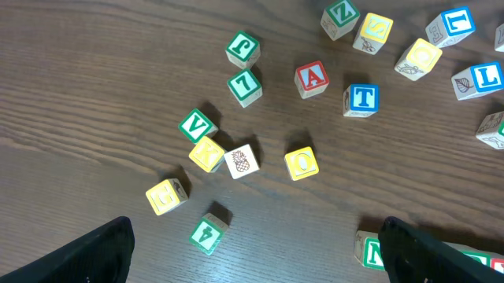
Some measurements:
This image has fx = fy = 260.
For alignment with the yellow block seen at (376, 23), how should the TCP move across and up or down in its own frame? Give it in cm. right: 13.9 and up: 6.6
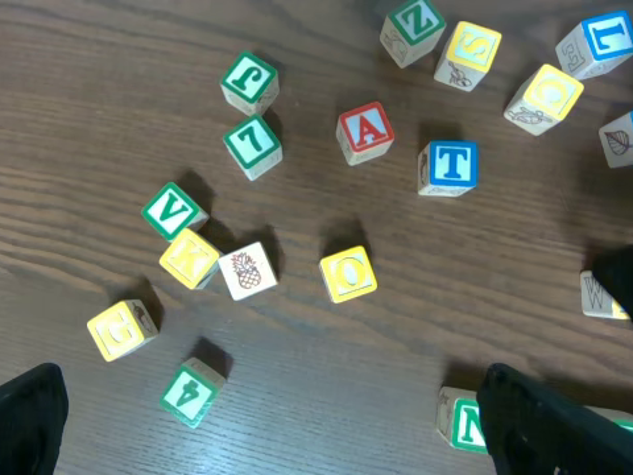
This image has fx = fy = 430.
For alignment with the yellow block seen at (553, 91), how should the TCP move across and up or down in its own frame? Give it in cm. right: 18.7 and up: 3.6
